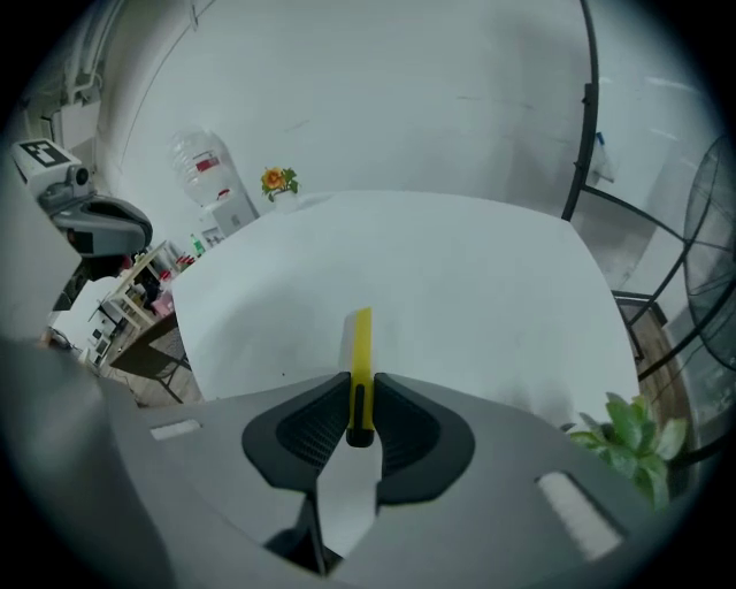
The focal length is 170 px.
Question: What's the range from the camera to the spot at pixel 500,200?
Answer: 25.0 inches from the camera.

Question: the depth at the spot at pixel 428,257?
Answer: About 9.0 inches from the camera.

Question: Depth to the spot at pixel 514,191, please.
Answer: That's 22.9 inches.

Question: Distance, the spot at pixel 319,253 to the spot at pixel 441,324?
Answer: 8.6 inches or so.

